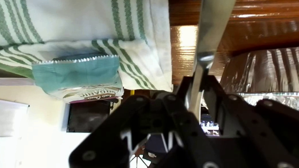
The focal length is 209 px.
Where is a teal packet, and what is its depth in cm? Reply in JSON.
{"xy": [79, 72], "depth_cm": 22.6}
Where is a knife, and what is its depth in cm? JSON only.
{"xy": [215, 11], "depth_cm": 11.5}
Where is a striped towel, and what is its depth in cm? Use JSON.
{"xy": [68, 5], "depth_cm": 20.4}
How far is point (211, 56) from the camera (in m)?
0.14
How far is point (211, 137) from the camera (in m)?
0.09
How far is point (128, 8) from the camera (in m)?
0.20
